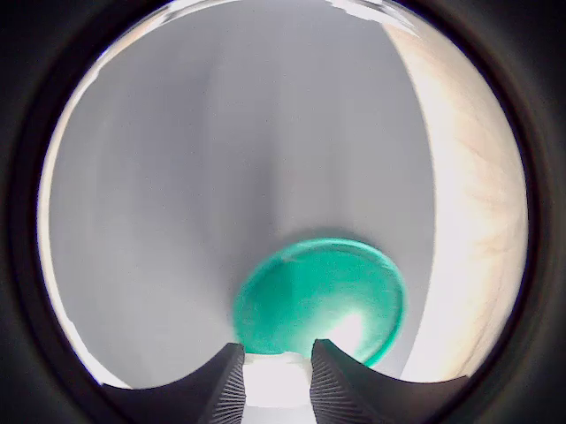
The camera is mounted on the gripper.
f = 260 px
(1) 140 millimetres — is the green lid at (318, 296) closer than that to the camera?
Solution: Yes.
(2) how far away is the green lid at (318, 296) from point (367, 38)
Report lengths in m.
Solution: I get 0.171 metres.
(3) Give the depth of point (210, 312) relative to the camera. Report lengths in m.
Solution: It's about 0.110 metres away.
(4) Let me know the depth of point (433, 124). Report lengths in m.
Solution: About 0.111 metres from the camera.
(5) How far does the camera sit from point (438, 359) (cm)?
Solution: Somewhere near 11.1 centimetres.
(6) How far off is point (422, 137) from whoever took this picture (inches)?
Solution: Somewhere near 4.4 inches.
